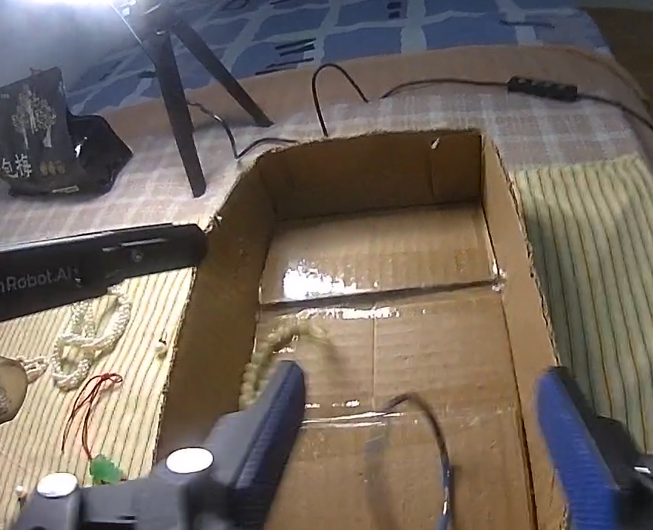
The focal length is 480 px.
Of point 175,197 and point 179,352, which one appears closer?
point 179,352

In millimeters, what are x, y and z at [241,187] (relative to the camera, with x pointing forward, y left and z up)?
(313, 58, 51)

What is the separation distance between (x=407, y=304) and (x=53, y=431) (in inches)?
10.77

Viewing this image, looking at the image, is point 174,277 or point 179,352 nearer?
point 179,352

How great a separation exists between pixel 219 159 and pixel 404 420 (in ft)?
1.082

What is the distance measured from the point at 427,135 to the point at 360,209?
3.01 inches

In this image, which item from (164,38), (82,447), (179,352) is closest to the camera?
(179,352)

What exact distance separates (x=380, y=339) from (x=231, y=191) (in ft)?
0.442

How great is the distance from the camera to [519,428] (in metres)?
0.217

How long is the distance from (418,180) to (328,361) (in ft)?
0.463

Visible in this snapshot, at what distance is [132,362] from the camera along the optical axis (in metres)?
0.318

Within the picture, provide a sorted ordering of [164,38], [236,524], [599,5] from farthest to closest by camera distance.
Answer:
[599,5] > [164,38] > [236,524]

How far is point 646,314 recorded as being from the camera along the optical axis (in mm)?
233

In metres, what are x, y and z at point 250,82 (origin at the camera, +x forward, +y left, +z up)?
(0.571, 0.104, 0.229)

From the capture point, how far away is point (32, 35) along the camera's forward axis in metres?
0.762

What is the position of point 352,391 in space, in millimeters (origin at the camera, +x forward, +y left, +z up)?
(258, -13, -70)

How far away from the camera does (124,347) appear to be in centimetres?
33.2

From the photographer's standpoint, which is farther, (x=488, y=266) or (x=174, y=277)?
(x=174, y=277)

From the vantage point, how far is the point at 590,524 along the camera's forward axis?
0.069 metres

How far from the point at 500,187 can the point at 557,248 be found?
0.063 m

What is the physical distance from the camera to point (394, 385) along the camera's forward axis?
255 millimetres

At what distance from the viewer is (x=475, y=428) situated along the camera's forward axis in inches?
8.86

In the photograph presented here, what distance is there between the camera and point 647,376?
0.212 metres
